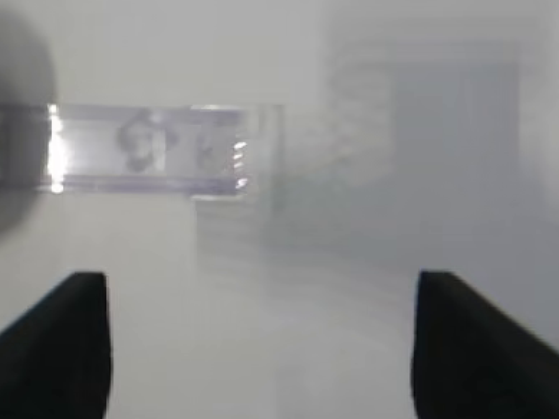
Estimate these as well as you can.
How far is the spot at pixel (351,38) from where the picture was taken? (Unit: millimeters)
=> Looks like 270 mm.
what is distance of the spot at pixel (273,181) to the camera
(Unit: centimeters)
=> 27.4 cm from the camera.
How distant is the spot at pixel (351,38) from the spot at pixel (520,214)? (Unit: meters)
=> About 0.097 m, straight-line.
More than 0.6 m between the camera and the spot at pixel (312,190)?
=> Nope.
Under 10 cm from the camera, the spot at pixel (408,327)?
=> Nope.
